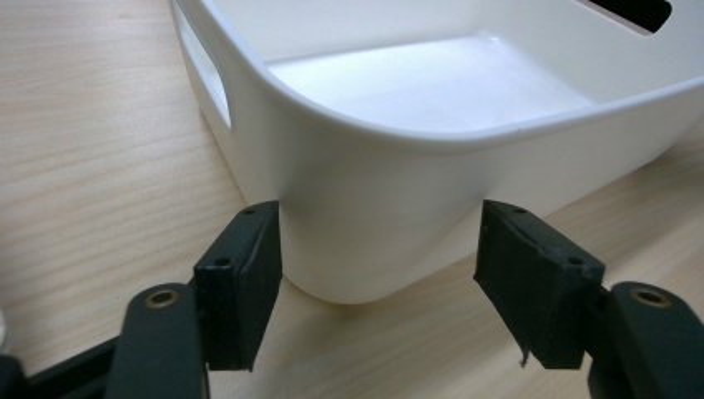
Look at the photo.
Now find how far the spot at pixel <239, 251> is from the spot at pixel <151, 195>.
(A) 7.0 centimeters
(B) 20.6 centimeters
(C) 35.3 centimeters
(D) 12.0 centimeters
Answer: D
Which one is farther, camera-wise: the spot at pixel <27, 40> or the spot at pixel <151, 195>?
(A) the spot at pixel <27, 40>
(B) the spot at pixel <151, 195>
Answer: A
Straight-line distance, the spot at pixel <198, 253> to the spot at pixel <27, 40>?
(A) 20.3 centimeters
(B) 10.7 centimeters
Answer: A
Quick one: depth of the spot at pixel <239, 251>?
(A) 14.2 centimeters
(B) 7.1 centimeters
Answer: B
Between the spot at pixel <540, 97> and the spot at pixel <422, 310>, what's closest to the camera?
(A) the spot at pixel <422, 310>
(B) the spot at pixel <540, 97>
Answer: A
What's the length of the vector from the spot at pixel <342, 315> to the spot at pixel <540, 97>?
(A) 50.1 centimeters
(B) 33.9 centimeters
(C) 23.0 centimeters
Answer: C
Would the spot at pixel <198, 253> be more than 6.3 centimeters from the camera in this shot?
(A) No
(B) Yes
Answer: B
